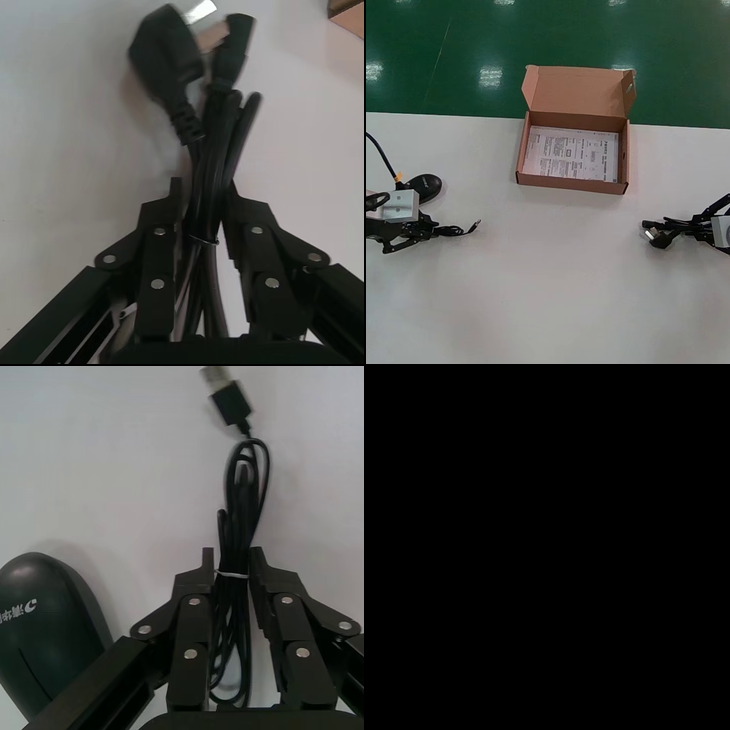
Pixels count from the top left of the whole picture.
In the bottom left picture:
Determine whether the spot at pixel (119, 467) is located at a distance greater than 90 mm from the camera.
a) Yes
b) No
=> a
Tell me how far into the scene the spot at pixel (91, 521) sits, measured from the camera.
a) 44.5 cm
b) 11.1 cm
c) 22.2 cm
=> c
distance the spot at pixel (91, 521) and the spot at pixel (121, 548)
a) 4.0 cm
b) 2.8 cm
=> b
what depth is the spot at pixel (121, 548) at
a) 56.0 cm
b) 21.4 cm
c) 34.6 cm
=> b
